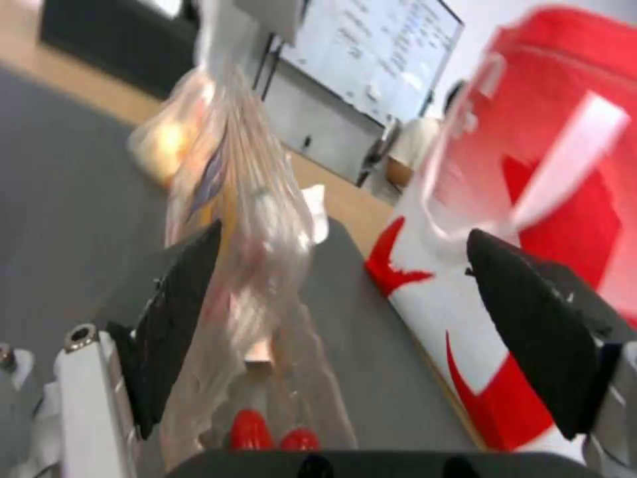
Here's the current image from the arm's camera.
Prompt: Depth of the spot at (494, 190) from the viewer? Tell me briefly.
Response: The camera sees the spot at (494, 190) at a depth of 28.5 cm.

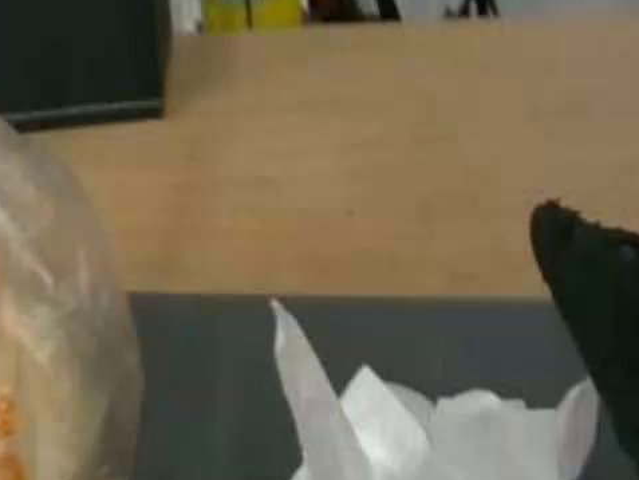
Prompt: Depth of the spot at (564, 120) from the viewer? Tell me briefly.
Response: The camera sees the spot at (564, 120) at a depth of 38.3 cm.

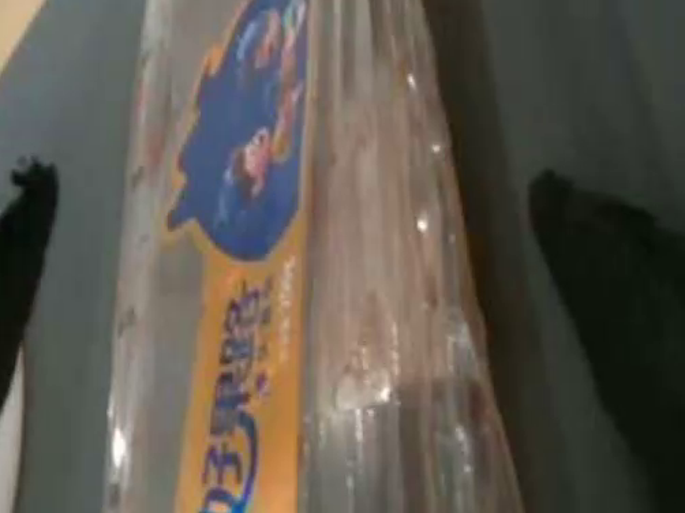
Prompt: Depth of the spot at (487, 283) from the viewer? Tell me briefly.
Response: The camera sees the spot at (487, 283) at a depth of 14.8 cm.

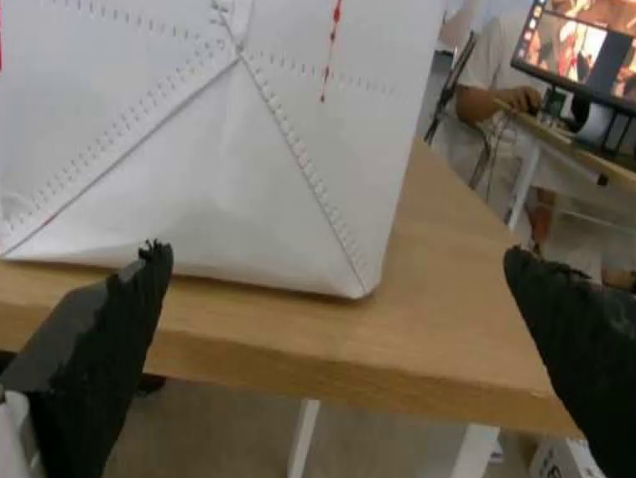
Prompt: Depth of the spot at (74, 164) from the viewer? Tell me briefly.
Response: The camera sees the spot at (74, 164) at a depth of 19.0 cm.

